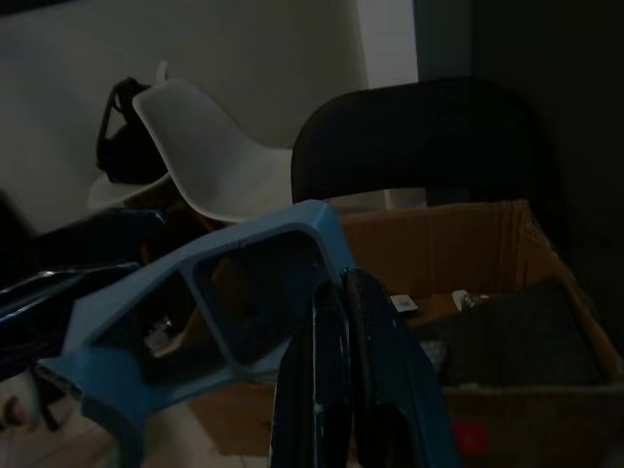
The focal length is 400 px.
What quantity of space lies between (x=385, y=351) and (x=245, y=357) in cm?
6.2

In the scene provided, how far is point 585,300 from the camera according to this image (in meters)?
0.424

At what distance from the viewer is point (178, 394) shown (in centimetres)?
13.1

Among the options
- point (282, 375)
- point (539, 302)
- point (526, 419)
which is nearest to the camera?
point (282, 375)

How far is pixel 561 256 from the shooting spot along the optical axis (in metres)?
0.476

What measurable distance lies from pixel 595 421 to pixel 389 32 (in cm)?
62.5

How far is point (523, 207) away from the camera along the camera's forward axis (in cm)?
57.5

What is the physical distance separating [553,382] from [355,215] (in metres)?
0.365

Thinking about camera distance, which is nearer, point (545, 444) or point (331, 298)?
point (331, 298)

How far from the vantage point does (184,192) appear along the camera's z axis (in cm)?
111.5

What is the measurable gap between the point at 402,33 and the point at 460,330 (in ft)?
1.600

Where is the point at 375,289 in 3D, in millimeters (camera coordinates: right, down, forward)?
(15, 15, 95)

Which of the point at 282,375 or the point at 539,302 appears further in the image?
the point at 539,302

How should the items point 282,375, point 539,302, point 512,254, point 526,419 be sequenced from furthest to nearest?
1. point 512,254
2. point 539,302
3. point 526,419
4. point 282,375

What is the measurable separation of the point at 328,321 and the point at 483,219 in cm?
58.0

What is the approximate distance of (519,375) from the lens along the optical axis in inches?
16.07

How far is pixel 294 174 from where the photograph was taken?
2.454ft

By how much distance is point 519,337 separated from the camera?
441 mm

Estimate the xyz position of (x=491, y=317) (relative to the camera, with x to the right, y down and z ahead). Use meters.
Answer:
(0.218, 0.110, 0.482)

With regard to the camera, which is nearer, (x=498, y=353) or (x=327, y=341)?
(x=327, y=341)

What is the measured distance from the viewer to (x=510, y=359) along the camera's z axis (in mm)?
429

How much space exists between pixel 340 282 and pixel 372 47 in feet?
2.436

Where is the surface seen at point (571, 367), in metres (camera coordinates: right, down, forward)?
(0.251, 0.136, 0.383)
